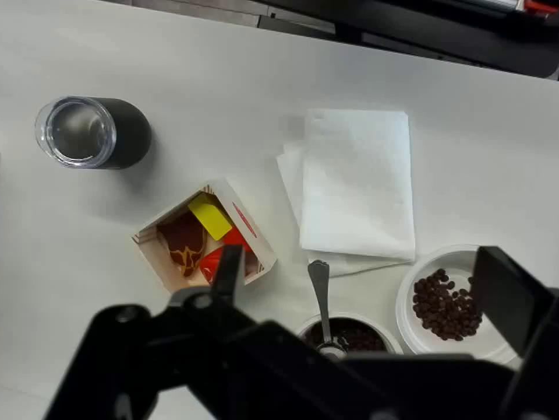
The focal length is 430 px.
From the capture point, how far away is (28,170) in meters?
0.622

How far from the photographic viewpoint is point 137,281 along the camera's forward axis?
2.028 ft

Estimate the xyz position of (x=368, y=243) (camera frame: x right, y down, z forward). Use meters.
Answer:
(0.112, 0.042, 0.537)

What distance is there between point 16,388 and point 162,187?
0.419 metres

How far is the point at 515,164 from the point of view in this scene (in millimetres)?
513

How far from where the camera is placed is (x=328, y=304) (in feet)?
1.888

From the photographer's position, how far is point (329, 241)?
551mm

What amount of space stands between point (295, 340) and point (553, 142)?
0.529 metres

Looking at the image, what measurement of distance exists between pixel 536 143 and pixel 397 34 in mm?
214

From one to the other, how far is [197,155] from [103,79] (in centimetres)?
16.5

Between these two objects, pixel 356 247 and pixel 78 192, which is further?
pixel 78 192

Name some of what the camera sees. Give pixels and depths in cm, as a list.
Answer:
- spoon [322, 297]: 55.5 cm

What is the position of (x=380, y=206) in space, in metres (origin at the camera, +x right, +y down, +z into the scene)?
(0.126, -0.004, 0.536)

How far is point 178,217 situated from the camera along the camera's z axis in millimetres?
579

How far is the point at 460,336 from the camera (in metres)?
0.548

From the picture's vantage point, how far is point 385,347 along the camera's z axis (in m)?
0.550

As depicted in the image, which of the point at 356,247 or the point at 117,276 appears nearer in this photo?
the point at 356,247
